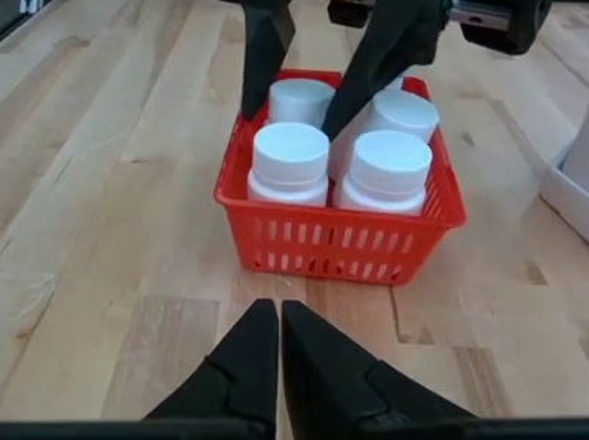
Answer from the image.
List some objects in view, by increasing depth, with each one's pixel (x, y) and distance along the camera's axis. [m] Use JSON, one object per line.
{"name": "white plastic container", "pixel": [387, 172], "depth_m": 0.212}
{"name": "white plastic container", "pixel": [290, 159], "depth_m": 0.217}
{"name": "red plastic basket", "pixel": [269, 237], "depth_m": 0.240}

